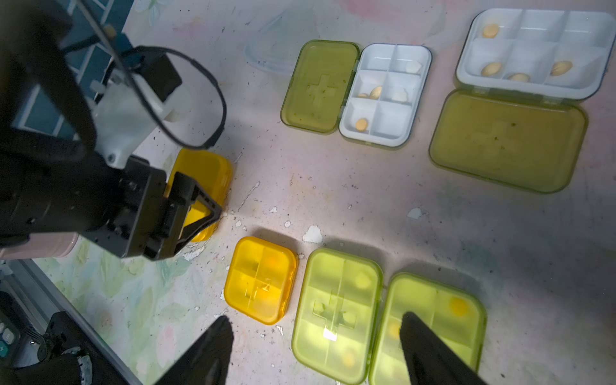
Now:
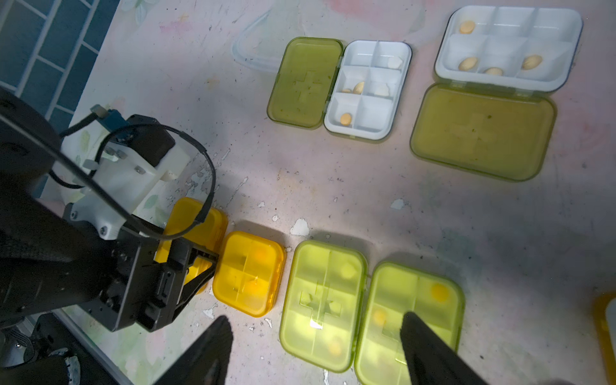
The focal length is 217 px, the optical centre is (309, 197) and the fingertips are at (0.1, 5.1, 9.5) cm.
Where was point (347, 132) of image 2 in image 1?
[363, 138]
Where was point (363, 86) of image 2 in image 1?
[380, 91]
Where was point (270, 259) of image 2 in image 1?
[283, 266]
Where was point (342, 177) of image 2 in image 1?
[357, 184]
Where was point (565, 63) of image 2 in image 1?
[598, 69]
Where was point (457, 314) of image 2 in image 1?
[478, 330]
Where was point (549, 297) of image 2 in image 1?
[576, 316]
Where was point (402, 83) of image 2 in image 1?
[421, 88]
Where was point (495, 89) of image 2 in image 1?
[520, 96]
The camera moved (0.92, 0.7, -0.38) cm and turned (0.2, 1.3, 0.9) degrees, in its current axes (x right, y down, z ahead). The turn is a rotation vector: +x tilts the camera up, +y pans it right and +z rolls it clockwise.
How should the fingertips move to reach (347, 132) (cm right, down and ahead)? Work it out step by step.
Match in image 1: (363, 138)
Lens distortion: small
Corrected for the turn = (363, 138) rotated by (-0.2, -1.3, -0.9) degrees = (357, 138)
Disparity in x = 357 - 347 = 10 px
Pixels from centre = 357 - 309 = 48 px
Depth = (focal length * move right - pixels from centre * move ahead) / disparity = (217 * 0.92 - 48 * (-0.38)) / 10 = (199.64 - (-18.24)) / 10 = 217.88 / 10 = 21.8 cm
Right of the camera ≈ 3.9 cm
Down from the camera ≈ -6.1 cm
From the fingertips = (right, down, depth) - fingertips = (3.9, -6.1, 21.8) - (0.1, 5.1, 9.5) = (3.8, -11.2, 12.3) cm
Between the fingers? no
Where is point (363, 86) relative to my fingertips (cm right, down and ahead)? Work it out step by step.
Match in image 1: (380, 91)
Lens distortion: small
Corrected for the turn = (380, 91) rotated by (-0.2, -1.3, -0.9) degrees = (373, 92)
Disparity in x = 373 - 363 = 10 px
Pixels from centre = 373 - 309 = 64 px
Depth = (focal length * move right - pixels from centre * move ahead) / disparity = (217 * 0.92 - 64 * (-0.38)) / 10 = (199.64 - (-24.32)) / 10 = 223.96 / 10 = 22.4 cm
Right of the camera ≈ 5.6 cm
Down from the camera ≈ -10.7 cm
From the fingertips = (right, down, depth) - fingertips = (5.6, -10.7, 22.4) - (0.1, 5.1, 9.5) = (5.5, -15.8, 12.9) cm
Between the fingers? no
